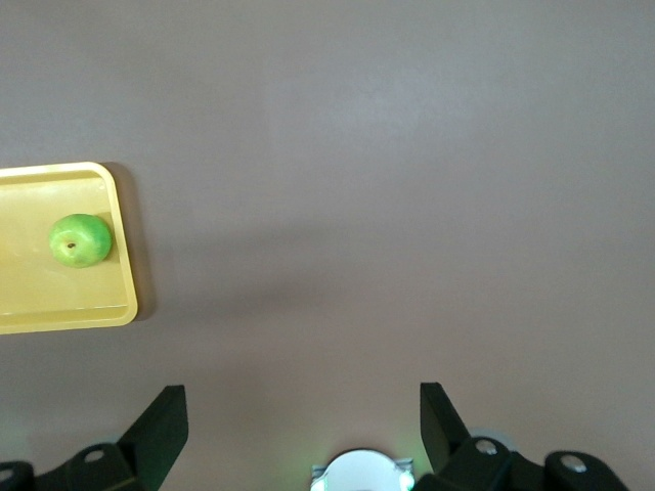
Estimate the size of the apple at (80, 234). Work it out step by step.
Physical size ≈ 8.1 cm
Endpoints: (80, 214), (80, 268)
Apparent size = 268 − 214 = 54 px
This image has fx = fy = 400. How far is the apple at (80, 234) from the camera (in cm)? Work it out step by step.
Depth = focal length × physical size ÷ apparent size = 400 × 8.1 ÷ 54 = 60.0 cm
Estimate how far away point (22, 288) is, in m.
0.660
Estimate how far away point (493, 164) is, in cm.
60.3
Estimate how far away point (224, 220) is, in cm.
63.1
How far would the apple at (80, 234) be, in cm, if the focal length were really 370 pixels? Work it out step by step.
Depth = focal length × physical size ÷ apparent size = 370 × 8.1 ÷ 54 = 55.5 cm
